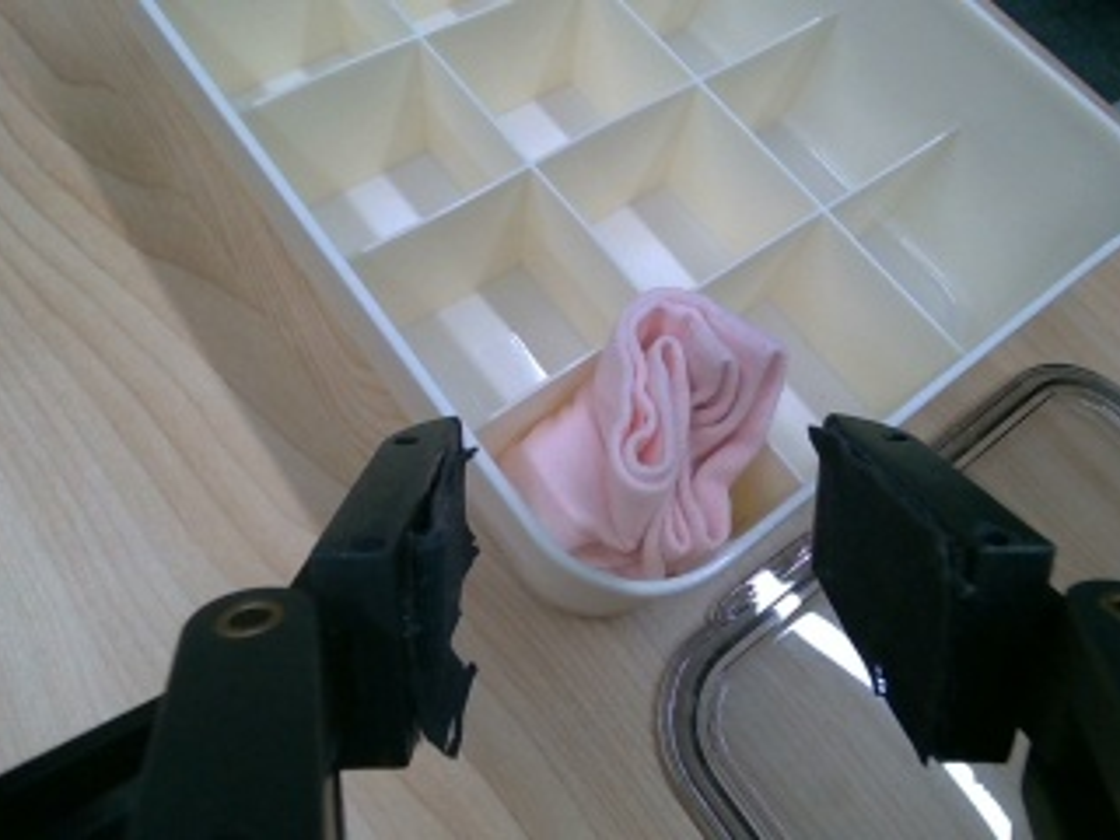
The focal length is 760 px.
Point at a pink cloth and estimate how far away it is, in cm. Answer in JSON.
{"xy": [624, 467], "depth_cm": 17.6}
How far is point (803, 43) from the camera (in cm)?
25.3
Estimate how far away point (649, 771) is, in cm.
20.3
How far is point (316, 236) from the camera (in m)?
0.165
